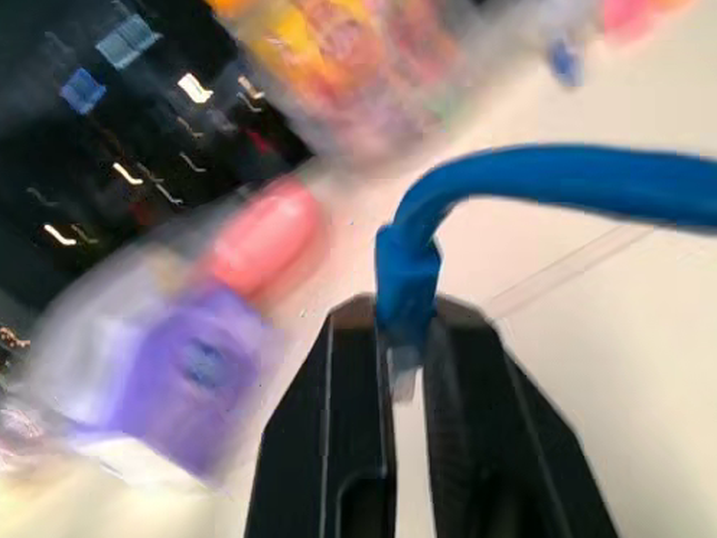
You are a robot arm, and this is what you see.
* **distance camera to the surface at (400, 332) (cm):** 9.0
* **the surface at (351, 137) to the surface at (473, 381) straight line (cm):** 40.3
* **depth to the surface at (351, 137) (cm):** 45.6
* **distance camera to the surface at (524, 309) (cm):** 25.9
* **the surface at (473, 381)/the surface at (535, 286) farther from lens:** surface at (535, 286)
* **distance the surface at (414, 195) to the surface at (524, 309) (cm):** 20.1
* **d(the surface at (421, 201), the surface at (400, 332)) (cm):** 2.6
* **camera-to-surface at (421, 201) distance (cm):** 7.1
